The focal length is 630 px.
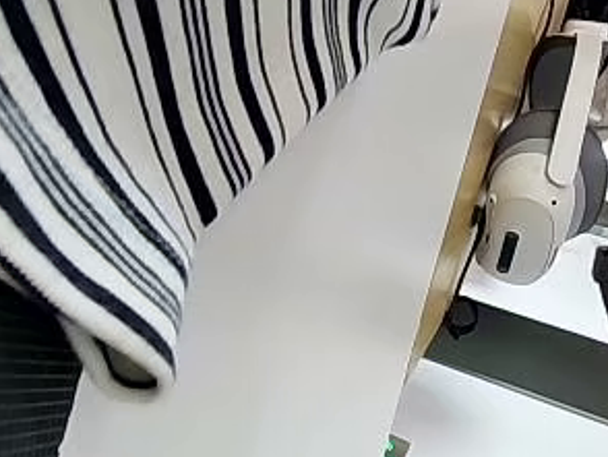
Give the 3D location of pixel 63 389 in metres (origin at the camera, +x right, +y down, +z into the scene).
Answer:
(-0.031, 0.021, 0.085)

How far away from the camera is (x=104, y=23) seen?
91 mm

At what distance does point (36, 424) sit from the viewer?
81mm

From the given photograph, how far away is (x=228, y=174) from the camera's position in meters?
0.128

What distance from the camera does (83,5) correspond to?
87 mm

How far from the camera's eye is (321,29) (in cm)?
13.6

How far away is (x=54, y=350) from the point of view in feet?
0.270

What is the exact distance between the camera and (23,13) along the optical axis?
81 millimetres

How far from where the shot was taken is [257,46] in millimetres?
123

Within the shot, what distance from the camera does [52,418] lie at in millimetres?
84
